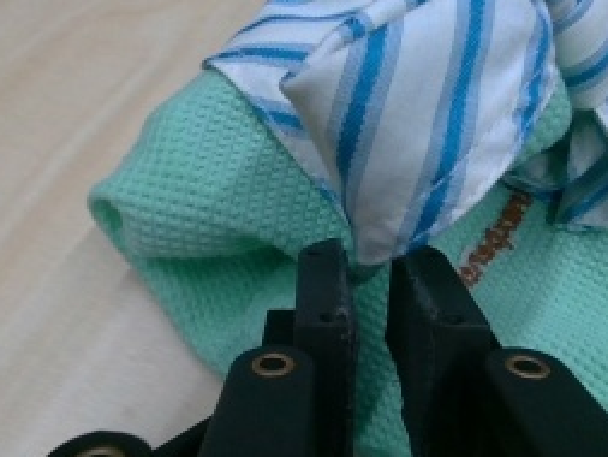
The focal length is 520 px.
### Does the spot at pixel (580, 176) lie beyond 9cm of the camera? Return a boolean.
True

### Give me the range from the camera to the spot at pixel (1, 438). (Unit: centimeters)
The spot at pixel (1, 438) sits about 11.2cm away.

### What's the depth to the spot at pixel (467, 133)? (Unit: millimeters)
Roughly 78mm.

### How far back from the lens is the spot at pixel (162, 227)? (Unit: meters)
Looks like 0.110m.

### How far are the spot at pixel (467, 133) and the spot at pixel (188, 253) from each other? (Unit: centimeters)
Roughly 6.5cm.

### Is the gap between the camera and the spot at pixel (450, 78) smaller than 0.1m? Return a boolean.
True

